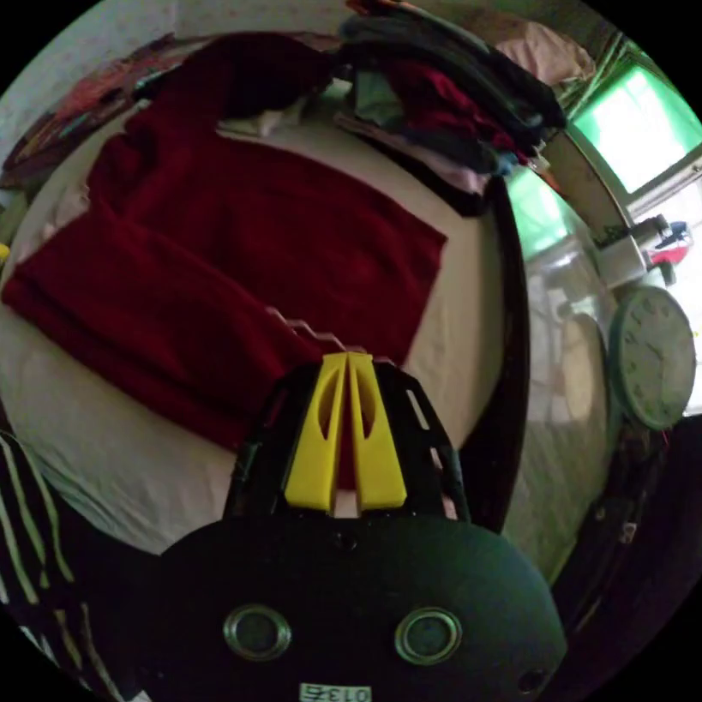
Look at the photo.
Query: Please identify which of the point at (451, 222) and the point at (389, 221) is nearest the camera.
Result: the point at (389, 221)
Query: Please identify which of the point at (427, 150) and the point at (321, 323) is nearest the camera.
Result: the point at (321, 323)
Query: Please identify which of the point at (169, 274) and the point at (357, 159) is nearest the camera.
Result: the point at (169, 274)
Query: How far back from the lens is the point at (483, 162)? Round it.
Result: 13in
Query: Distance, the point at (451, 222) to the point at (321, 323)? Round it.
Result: 12in
